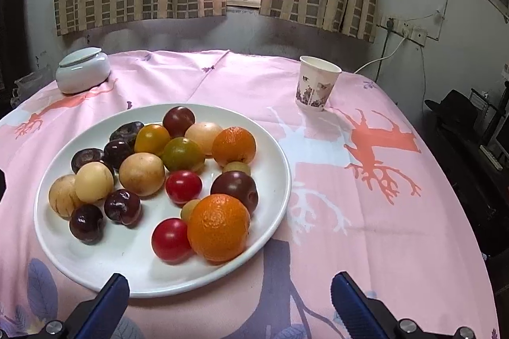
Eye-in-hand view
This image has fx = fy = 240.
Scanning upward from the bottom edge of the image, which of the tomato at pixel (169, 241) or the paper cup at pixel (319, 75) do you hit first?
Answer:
the tomato
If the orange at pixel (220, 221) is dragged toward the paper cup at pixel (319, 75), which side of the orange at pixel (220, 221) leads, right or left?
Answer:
right
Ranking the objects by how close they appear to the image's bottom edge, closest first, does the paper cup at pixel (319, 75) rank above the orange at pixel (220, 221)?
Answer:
no
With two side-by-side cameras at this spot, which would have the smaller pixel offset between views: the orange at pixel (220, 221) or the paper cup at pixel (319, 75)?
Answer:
the paper cup
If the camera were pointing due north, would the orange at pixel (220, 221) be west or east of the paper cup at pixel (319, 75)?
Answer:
west
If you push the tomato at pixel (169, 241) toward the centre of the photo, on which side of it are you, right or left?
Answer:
left
